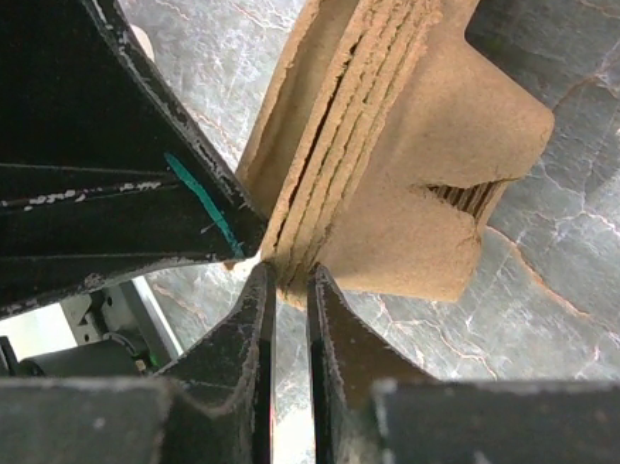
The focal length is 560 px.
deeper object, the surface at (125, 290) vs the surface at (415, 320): The surface at (125, 290).
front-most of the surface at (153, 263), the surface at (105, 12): The surface at (105, 12).
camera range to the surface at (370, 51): 120 millimeters.
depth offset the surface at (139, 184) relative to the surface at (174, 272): -208 millimeters.
